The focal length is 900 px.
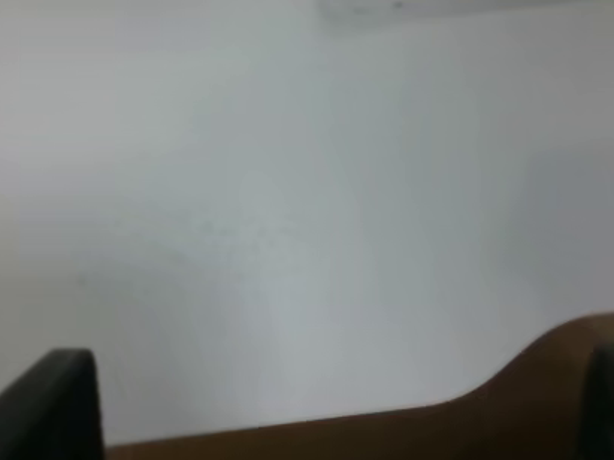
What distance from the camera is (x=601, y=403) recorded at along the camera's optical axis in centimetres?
11.5

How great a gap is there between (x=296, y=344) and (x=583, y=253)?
0.11 metres

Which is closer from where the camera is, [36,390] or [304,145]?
[36,390]

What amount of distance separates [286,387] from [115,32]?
0.14 meters

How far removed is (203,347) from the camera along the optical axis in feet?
1.04

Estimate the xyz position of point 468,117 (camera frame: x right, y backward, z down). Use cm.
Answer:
(6.0, -33.3, -4.2)

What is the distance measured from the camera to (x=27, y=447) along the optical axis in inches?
3.84

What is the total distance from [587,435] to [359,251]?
0.673ft

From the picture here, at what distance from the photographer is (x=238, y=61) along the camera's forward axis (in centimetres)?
33.0

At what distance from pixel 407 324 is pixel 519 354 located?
0.04 m

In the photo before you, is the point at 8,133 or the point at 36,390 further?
the point at 8,133

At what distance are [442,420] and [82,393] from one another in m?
0.22

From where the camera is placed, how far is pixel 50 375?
11.0 cm

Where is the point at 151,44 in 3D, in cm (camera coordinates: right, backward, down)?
(-5.7, -32.8, -6.8)

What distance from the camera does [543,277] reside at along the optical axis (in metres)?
0.33

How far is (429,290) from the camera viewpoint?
0.32 metres

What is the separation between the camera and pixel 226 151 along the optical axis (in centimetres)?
32.5

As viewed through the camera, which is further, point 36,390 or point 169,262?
point 169,262

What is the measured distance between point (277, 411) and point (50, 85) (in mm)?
140

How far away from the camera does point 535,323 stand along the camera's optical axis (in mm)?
326

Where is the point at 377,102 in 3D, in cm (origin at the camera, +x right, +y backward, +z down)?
(2.6, -33.2, -4.7)
